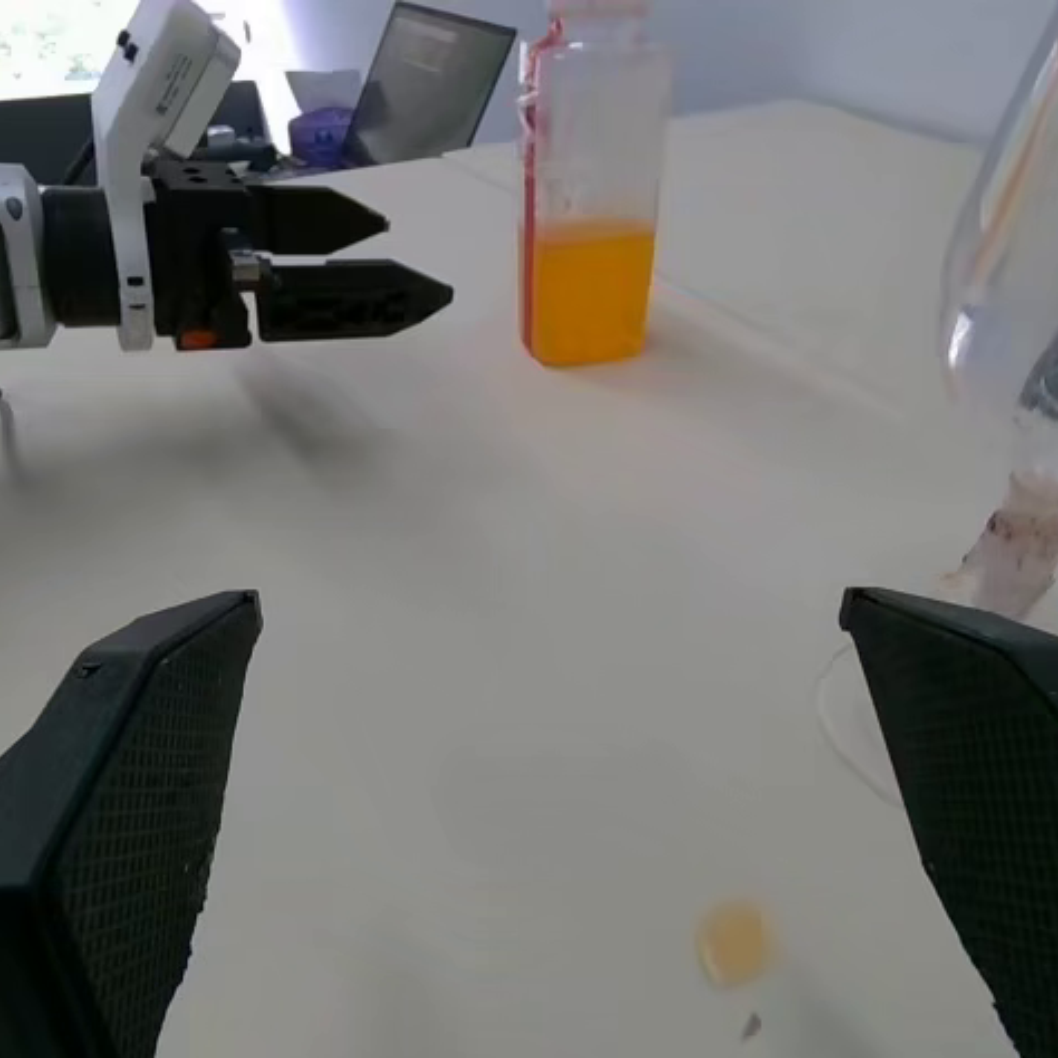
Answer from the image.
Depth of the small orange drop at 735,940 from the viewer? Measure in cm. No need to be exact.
Roughly 19 cm from the viewpoint.

